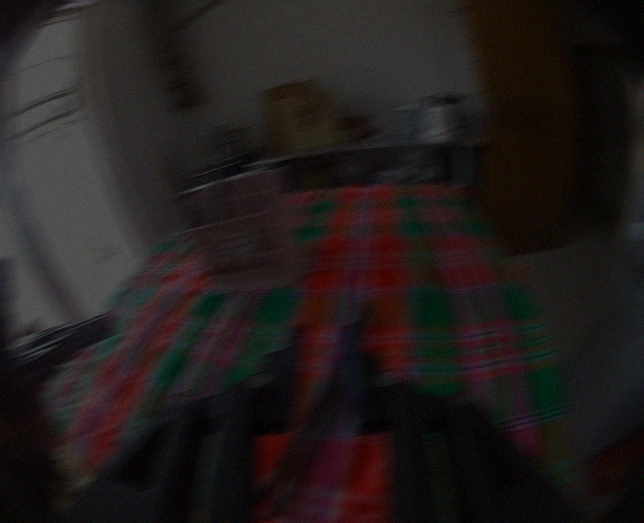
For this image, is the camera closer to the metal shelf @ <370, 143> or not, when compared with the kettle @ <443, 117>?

no

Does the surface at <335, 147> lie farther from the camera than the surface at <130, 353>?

yes

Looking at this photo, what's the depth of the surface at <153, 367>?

about 9.9 inches

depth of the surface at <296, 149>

about 50.6 inches

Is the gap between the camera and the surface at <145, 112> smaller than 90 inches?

yes

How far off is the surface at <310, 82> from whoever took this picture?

about 49.3 inches

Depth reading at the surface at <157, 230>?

about 51.5 inches

